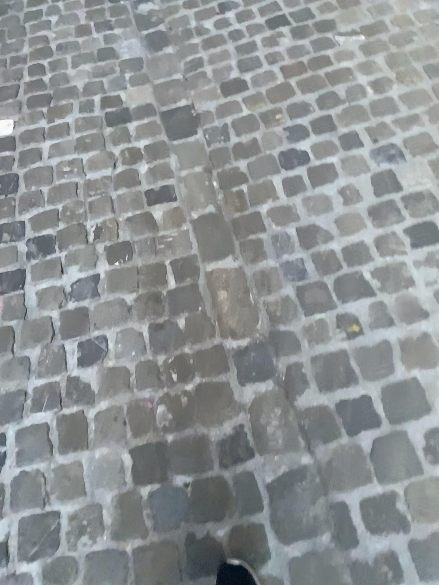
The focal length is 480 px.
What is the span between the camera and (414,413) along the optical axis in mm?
1121

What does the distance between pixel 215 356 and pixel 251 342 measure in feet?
0.34

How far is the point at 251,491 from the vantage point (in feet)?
3.60

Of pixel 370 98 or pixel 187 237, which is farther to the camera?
pixel 370 98

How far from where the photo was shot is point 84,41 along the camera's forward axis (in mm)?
2113

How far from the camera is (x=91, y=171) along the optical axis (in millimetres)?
1688

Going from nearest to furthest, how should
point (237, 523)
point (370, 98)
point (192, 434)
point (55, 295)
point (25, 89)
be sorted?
point (237, 523), point (192, 434), point (55, 295), point (370, 98), point (25, 89)

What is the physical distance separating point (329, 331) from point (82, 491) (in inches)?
28.4

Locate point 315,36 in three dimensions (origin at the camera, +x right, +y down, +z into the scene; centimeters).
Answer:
(38, -98, 190)

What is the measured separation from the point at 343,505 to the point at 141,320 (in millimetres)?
689

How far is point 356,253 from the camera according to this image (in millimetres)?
1365

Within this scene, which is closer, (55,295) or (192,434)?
(192,434)

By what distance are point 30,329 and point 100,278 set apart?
0.24 m

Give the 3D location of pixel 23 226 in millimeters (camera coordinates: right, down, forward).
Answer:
(-645, -199, 1593)

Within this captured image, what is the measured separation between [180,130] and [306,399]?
42.3 inches

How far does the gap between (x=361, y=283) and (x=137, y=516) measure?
2.66ft

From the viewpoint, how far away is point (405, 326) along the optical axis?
1.24m

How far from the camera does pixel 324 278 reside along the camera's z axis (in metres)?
1.34

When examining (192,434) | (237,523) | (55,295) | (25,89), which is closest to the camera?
(237,523)

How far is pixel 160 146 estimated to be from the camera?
1719 mm

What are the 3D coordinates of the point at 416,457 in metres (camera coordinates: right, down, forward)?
(0.44, 0.38, 1.08)

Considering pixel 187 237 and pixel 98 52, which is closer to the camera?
pixel 187 237

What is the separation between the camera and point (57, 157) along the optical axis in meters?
1.74
